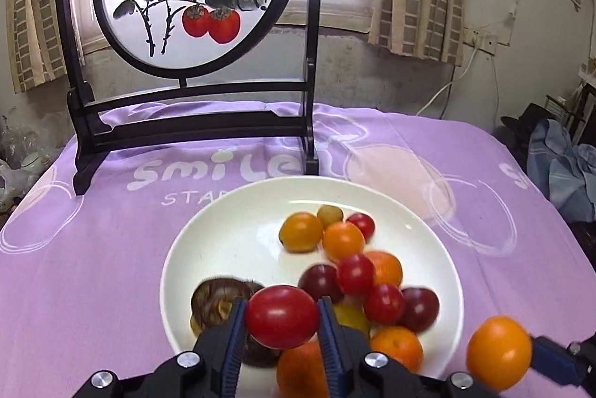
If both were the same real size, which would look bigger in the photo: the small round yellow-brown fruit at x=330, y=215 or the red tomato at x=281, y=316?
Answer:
the red tomato
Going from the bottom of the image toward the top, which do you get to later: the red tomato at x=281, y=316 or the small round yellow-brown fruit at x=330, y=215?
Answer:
the small round yellow-brown fruit
